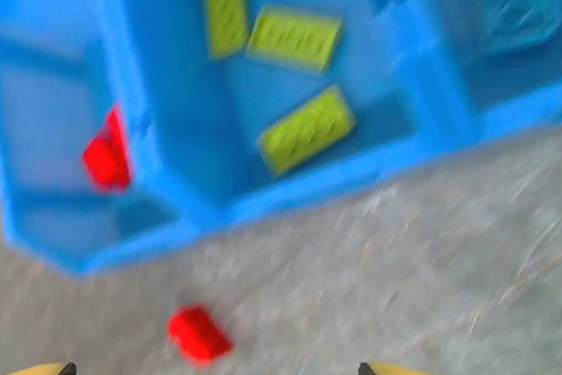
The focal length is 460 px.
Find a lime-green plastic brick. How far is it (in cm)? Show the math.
Location: (322, 121)
Opposite edges: (266, 159), (346, 106)
Size in pixels = sqrt((346 - 266)^2 + (159 - 106)^2) = 96 px
Physical size: about 6.7 cm
Depth = focal length * physical size / size in pixels = 460 * 6.7 / 96 = 32.1 cm
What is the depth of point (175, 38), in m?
0.321
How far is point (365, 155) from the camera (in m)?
0.257
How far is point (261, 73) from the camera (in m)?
0.350
